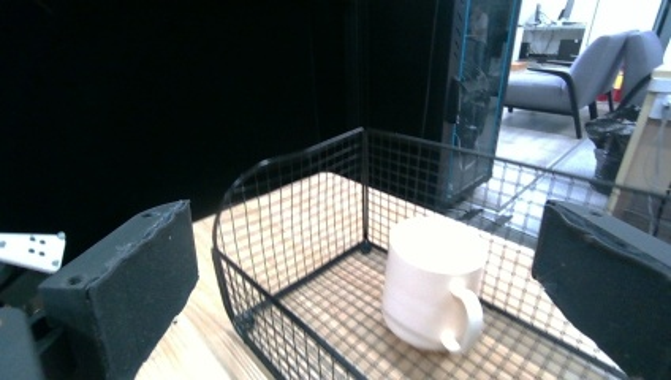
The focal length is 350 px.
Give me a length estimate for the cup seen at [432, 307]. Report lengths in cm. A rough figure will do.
around 12 cm

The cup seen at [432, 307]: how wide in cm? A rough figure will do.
around 8 cm

